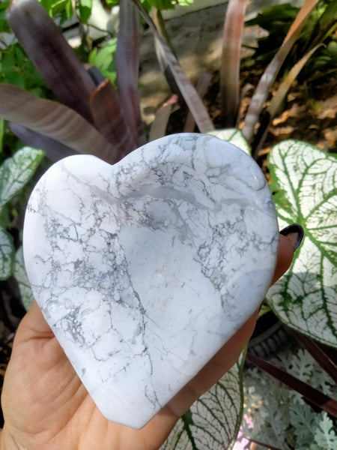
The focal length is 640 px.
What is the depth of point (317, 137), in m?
0.58
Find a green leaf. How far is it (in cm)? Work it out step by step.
Location: (212, 416)
Endpoints: (184, 449), (243, 355)
Size in the image = sqrt((243 - 184)**2 + (449 - 355)**2) = 111 px
Actual size ~ 6.8 cm
Depth = focal length * actual size / size in the image = 640 * 6.8 / 111 = 39.2 cm
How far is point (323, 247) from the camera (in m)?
0.39
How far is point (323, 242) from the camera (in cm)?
39.2
